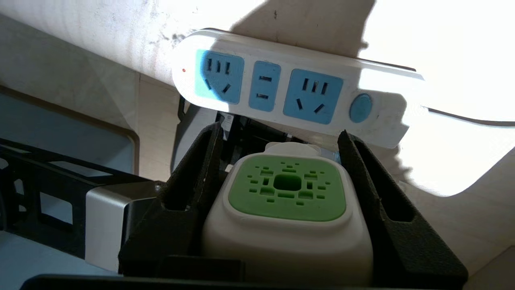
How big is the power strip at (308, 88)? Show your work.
Actual span ≈ 19.2 cm
Opposite edges: (173, 59), (419, 113)
Span in pixels = √((419 − 173)² + (113 − 59)²) = 252 px
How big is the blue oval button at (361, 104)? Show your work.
Actual span ≈ 2.2 cm
Opposite edges: (353, 122), (367, 94)
Span in pixels = √((367 − 353)² + (122 − 94)²) = 31 px
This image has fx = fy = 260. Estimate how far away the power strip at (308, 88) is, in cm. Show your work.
Depth = focal length × actual span ÷ span in pixels = 260 × 19.2 ÷ 252 = 19.8 cm
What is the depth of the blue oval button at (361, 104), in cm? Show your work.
Depth = focal length × actual span ÷ span in pixels = 260 × 2.2 ÷ 31 = 18.5 cm
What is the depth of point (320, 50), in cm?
20.7
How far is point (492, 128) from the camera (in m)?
0.208
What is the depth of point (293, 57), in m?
0.185
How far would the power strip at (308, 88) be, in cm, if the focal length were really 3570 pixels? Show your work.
Depth = focal length × actual span ÷ span in pixels = 3570 × 19.2 ÷ 252 = 272.0 cm
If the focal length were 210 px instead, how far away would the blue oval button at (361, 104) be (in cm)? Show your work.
Depth = focal length × actual span ÷ span in pixels = 210 × 2.2 ÷ 31 = 14.9 cm
